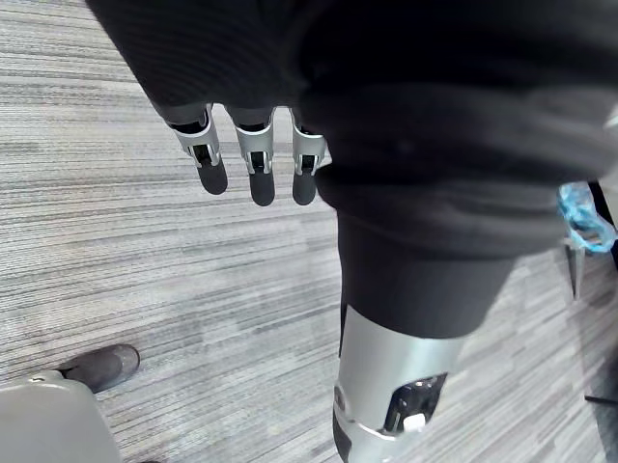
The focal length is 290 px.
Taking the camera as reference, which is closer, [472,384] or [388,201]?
[388,201]

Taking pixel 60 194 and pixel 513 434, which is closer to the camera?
pixel 60 194

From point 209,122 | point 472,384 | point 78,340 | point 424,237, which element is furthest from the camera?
point 472,384

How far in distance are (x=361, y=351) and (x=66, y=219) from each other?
60.8 cm

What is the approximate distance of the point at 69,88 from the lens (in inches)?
21.12

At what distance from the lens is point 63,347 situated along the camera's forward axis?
46.5cm

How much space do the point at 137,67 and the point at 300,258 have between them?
624mm

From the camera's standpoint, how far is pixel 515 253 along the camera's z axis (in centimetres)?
6.2

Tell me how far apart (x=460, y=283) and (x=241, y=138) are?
0.121m

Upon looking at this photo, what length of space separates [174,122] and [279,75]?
68 mm

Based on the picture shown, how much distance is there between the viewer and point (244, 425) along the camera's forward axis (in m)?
0.565

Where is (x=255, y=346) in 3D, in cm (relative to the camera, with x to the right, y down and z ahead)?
(-12.5, 21.6, 60.1)

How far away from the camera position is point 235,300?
59.9 cm

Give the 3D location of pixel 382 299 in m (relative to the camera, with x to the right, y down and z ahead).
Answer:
(0.017, 0.015, 0.074)

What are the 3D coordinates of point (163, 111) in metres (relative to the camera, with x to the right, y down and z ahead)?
(-0.048, -0.041, 0.091)

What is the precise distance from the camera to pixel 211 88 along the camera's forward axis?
71 mm

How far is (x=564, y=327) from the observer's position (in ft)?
3.900

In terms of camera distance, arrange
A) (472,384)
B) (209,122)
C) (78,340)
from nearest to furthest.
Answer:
(209,122) → (78,340) → (472,384)

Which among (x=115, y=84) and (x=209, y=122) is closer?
(x=209, y=122)

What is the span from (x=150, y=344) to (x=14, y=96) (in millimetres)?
492

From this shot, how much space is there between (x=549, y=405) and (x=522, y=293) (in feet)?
1.292

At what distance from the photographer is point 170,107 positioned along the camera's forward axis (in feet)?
0.285

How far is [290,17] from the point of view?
48mm
